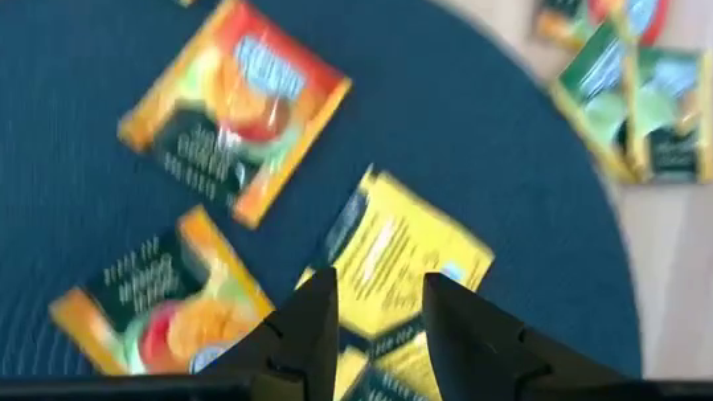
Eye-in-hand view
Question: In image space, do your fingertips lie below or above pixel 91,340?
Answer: Above.

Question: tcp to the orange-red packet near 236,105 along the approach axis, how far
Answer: 8.9 cm.

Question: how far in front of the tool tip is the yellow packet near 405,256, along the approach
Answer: 8.1 cm.

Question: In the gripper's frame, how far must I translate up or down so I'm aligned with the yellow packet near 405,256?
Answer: 2.9 cm down.

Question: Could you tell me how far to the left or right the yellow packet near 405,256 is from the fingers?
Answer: 1.6 cm to the right.

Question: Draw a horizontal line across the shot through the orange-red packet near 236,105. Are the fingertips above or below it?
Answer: Below.

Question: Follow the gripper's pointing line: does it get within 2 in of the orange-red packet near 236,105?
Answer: Nope.

